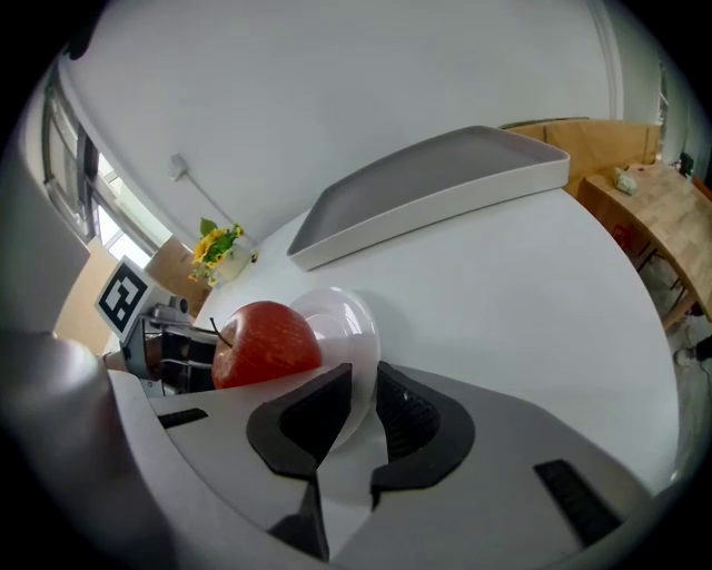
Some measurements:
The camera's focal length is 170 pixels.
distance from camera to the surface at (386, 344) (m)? 0.123 m.
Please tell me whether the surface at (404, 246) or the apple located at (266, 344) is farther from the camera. The surface at (404, 246).
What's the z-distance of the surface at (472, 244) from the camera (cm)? 13.2 cm.
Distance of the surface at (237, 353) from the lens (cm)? 9.9 cm.
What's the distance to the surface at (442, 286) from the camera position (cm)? 12.6 cm.
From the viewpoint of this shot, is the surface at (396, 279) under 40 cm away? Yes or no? Yes.
